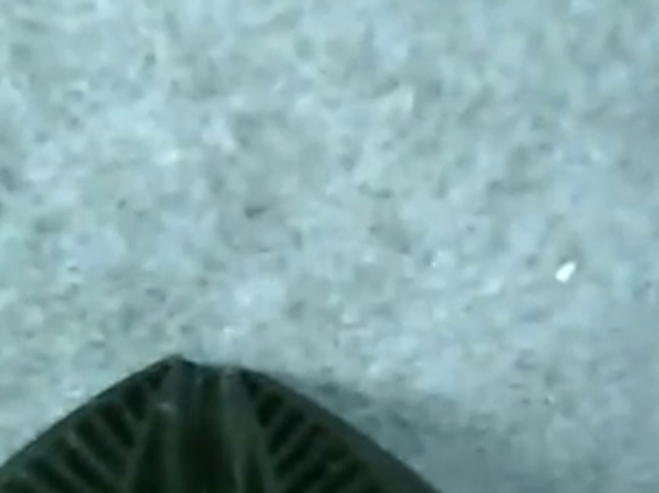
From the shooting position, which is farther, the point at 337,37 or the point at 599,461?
the point at 599,461

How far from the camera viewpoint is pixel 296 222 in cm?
10.3

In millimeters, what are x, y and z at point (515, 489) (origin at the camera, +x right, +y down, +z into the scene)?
(23, 30, 123)

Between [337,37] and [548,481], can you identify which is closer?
[337,37]

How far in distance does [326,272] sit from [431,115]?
21mm

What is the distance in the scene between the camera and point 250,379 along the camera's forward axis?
0.364 ft

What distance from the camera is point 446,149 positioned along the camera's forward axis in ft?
0.323

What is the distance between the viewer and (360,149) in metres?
0.098

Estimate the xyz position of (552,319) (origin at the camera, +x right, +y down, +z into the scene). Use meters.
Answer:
(0.025, 0.008, 0.110)

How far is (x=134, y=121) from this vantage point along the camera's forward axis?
9.6 cm

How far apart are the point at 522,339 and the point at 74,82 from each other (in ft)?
0.185

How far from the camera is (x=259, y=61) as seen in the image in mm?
93

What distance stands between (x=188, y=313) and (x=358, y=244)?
0.068ft

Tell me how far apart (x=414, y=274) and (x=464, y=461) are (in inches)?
1.10

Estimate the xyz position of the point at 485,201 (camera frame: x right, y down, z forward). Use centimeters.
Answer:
(1.6, -0.5, 10.2)

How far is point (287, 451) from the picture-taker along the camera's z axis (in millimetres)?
103

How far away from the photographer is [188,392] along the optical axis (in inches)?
4.29

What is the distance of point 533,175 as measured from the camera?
0.330 feet

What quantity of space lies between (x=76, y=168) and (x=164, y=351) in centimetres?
2.5
